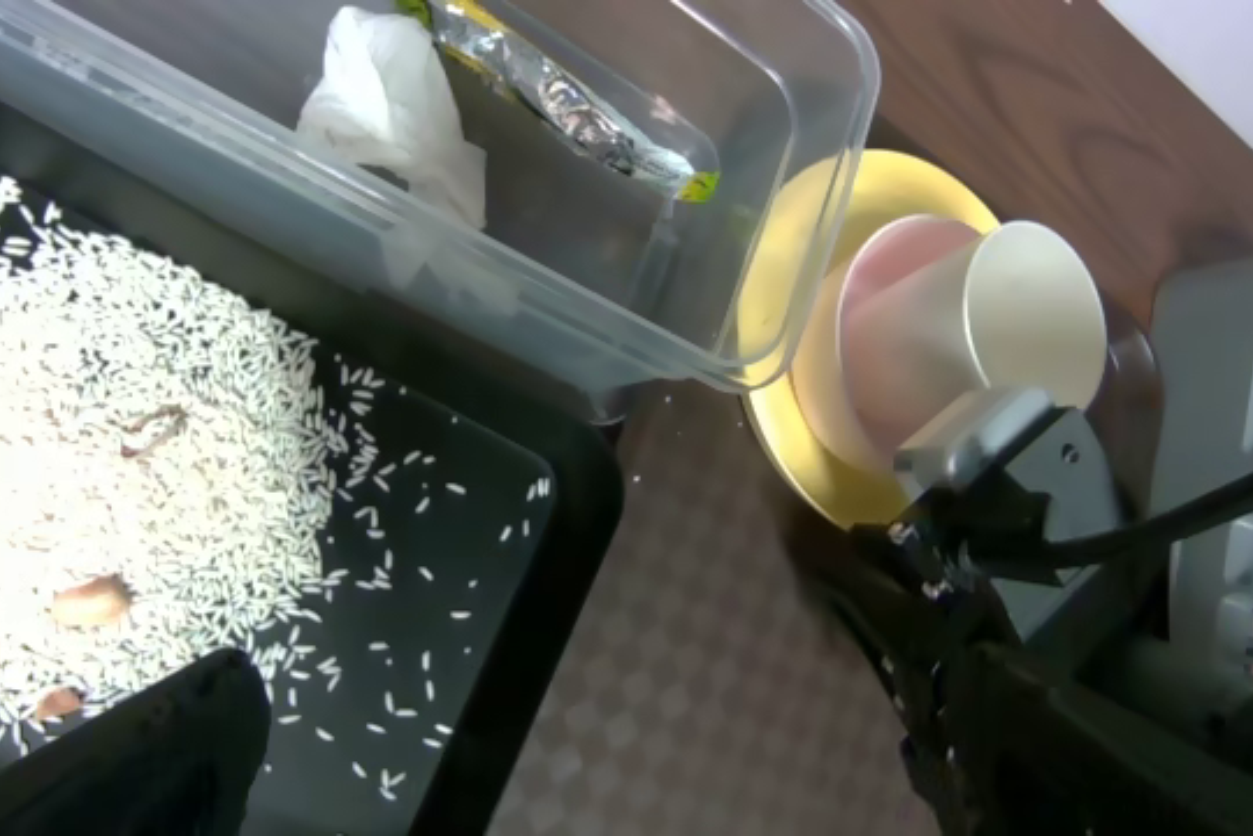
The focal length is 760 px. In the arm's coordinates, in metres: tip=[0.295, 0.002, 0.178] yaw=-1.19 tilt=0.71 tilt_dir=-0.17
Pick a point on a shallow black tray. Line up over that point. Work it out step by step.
Shallow black tray: at (513, 442)
Going straight down, the gripper lands at: (377, 578)
Offset right in the picture ≈ 0.048 m
Offset up in the picture ≈ 0.050 m
Picture right, in the arm's axes = (cos(yaw), sin(yaw)) = (cos(-1.19), sin(-1.19)) = (0.372, -0.928)
Picture up, in the arm's axes = (-sin(yaw), cos(yaw)) = (0.928, 0.372)
Move = offset right * picture right + offset up * picture up = 0.048 * (0.372, -0.928) + 0.050 * (0.928, 0.372) = (0.064, -0.026) m
Goal = tip + move = (0.295, 0.002) + (0.064, -0.026) = (0.359, -0.024) m
Distance to move = sqrt(0.064^2 + (-0.026)^2) = 0.069 m
Already lined up (within 0.02 m)? 0.069 >= 0.02, so no
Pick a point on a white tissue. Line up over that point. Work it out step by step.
White tissue: at (379, 117)
Going straight down, the gripper lands at: (377, 578)
Offset right in the picture ≈ -0.011 m
Offset up in the picture ≈ 0.154 m
Picture right, in the arm's axes = (cos(yaw), sin(yaw)) = (cos(-1.19), sin(-1.19)) = (0.372, -0.928)
Picture up, in the arm's axes = (-sin(yaw), cos(yaw)) = (0.928, 0.372)
Move = offset right * picture right + offset up * picture up = -0.011 * (0.372, -0.928) + 0.154 * (0.928, 0.372) = (0.139, 0.067) m
Goal = tip + move = (0.295, 0.002) + (0.139, 0.067) = (0.434, 0.069) m
Distance to move = sqrt(0.139^2 + 0.067^2) = 0.154 m
Already lined up (within 0.02 m)? 0.154 >= 0.02, so no
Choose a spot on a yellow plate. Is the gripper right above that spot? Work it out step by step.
Yellow plate: at (901, 186)
Going straight down, the gripper lands at: (377, 578)
Offset right in the picture ≈ 0.236 m
Offset up in the picture ≈ 0.184 m
Picture right, in the arm's axes = (cos(yaw), sin(yaw)) = (cos(-1.19), sin(-1.19)) = (0.372, -0.928)
Picture up, in the arm's axes = (-sin(yaw), cos(yaw)) = (0.928, 0.372)
Move = offset right * picture right + offset up * picture up = 0.236 * (0.372, -0.928) + 0.184 * (0.928, 0.372) = (0.259, -0.151) m
Goal = tip + move = (0.295, 0.002) + (0.259, -0.151) = (0.554, -0.149) m
Distance to move = sqrt(0.259^2 + (-0.151)^2) = 0.300 m
Lined up (within 0.02 m)? 0.300 >= 0.02, so no
